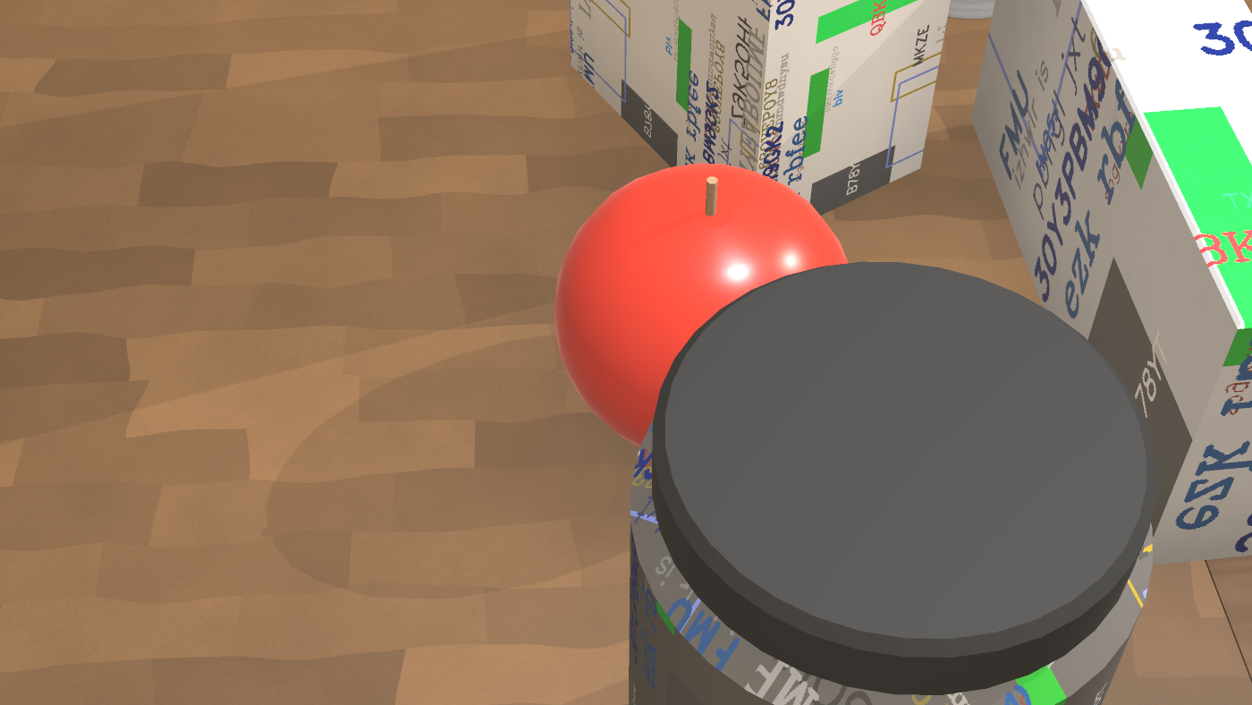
Operator: For pixel (716, 556) and pixel (892, 118), which is farther from the camera?
Robot: pixel (892, 118)
Operator: How far is pixel (716, 556) to the jar at (887, 501)? (in centimeters)
Robot: 2.9
Operator: how far away is the jar at (887, 501) from the camera in this shot
(in centimeters)
Robot: 27.2
Operator: Need depth of pixel (963, 577) from the camera. (in centimeters)
Robot: 26.2
Operator: If I'm looking through this camera, how far away is pixel (1169, 478)? (in centimeters)
Robot: 39.3
Operator: Range to pixel (728, 560)? (in centimeters)
Robot: 26.4
Operator: Tell me the distance from the viewpoint to pixel (63, 217). (in centimeters)
Robot: 49.5
